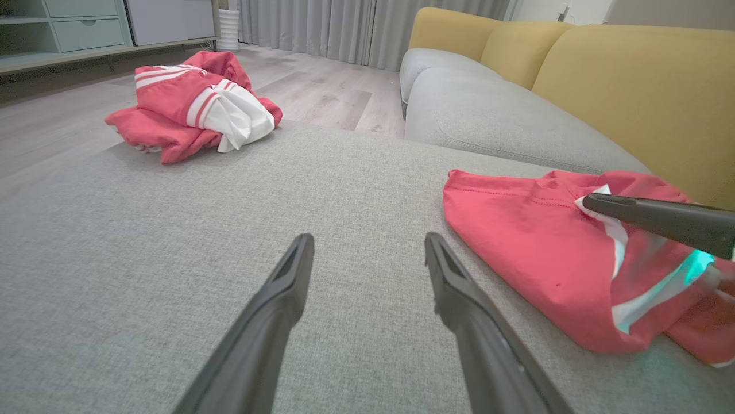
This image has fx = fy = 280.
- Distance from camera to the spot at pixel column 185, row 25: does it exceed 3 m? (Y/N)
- N
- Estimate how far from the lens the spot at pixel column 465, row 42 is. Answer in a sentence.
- The image puts the spot at pixel column 465, row 42 at a depth of 2.39 m.
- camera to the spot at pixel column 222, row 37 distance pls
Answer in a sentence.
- From the lens, the spot at pixel column 222, row 37 is about 2.60 m away.
